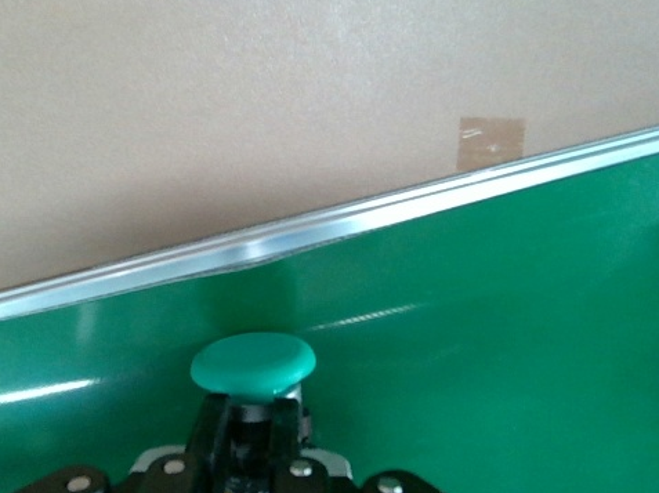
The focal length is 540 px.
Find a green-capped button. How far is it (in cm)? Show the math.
Pixel: (252, 365)
Opposite edges: (191, 368), (314, 368)
Size in pixels = 314 - 191 = 123 px
Real size ≈ 3.8 cm
Distance = focal length · real size / size in pixels = 540 · 3.8 / 123 = 16.7 cm
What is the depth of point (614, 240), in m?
0.178
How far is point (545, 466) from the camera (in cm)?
19.6
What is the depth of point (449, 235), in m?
0.178
